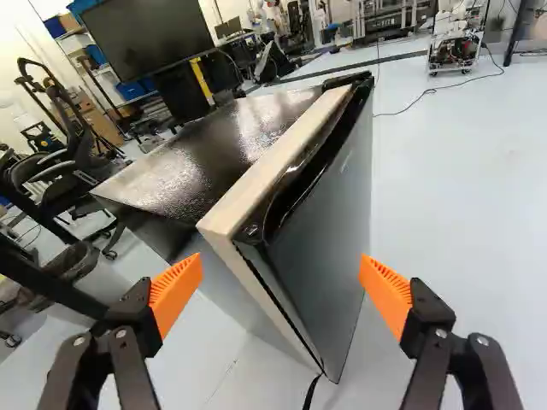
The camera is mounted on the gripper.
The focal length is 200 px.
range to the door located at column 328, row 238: 0.32 meters
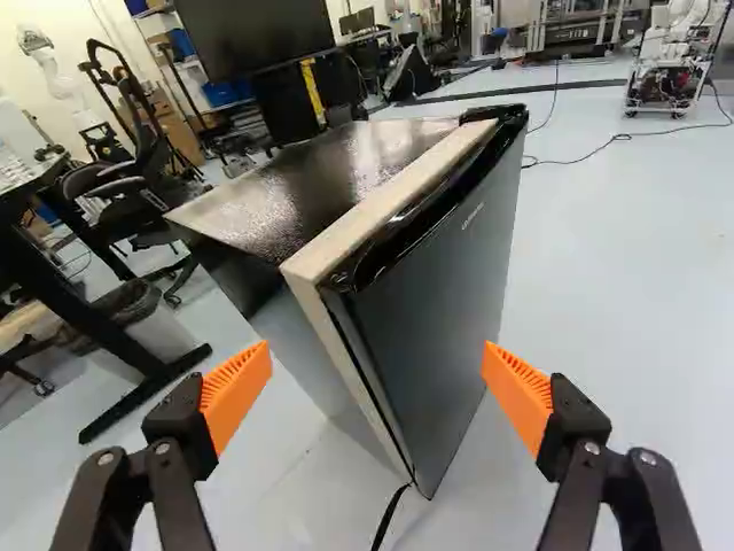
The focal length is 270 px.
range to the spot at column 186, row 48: 2.98 meters
